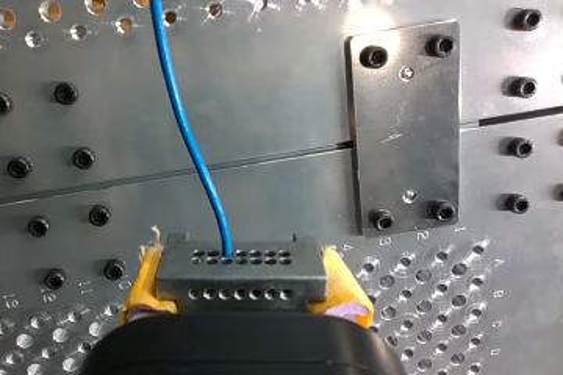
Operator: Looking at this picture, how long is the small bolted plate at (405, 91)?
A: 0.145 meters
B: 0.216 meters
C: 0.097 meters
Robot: C
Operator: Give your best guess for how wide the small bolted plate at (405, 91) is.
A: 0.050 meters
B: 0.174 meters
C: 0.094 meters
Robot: A
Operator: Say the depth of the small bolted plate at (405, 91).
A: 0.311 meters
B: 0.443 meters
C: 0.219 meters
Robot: C
